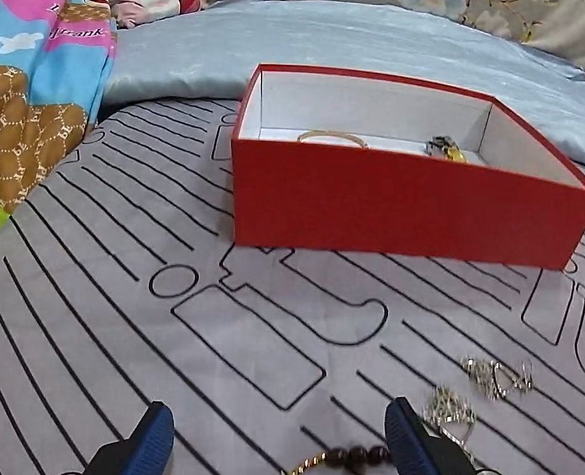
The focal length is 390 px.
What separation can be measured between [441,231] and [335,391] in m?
0.113

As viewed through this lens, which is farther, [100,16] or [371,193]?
[100,16]

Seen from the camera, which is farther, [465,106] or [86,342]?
[465,106]

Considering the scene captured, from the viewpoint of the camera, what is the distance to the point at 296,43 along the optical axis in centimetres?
54.2

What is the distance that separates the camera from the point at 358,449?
130mm

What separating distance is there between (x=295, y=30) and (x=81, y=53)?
1.282ft

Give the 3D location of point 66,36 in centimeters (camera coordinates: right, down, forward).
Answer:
(-31.8, -31.0, 44.4)

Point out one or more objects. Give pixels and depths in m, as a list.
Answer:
- striped sheet (213, 334): 0.171 m
- bed (213, 366): 0.158 m

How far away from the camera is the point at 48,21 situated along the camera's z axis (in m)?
0.406

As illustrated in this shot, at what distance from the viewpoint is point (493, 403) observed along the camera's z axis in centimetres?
15.0

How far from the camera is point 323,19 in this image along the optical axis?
81.7 cm

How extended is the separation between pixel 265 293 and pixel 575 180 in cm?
22.3

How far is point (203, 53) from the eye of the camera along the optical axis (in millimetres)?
470

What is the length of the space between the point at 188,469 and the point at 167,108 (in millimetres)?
371

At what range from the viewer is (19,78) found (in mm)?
322

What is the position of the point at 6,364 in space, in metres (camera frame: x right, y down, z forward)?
(-0.140, 0.056, 0.145)

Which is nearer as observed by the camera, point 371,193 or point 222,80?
point 371,193

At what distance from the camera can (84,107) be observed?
37.0 cm
